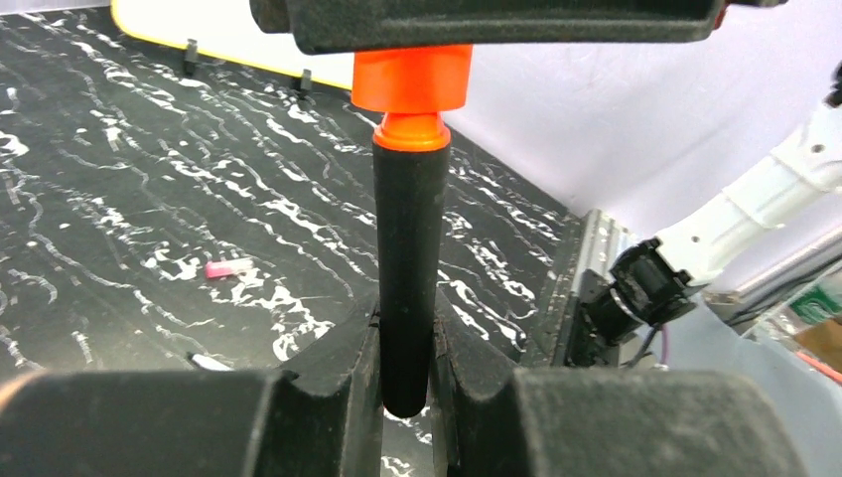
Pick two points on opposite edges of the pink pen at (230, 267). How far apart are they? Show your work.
True size ≈ 4.0 cm
Opposite edges: (206, 270), (252, 265)
Size in pixels = √((252 − 206)² + (270 − 265)²) = 46 px
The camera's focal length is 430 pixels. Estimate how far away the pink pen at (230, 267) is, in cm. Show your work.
Depth = focal length × true size / size in pixels = 430 × 4.0 / 46 = 37.4 cm
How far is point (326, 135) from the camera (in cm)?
59.5
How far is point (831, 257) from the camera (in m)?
0.646
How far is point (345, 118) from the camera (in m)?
0.640
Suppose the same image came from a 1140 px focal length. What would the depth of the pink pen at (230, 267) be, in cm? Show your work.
Depth = focal length × true size / size in pixels = 1140 × 4.0 / 46 = 99.1 cm
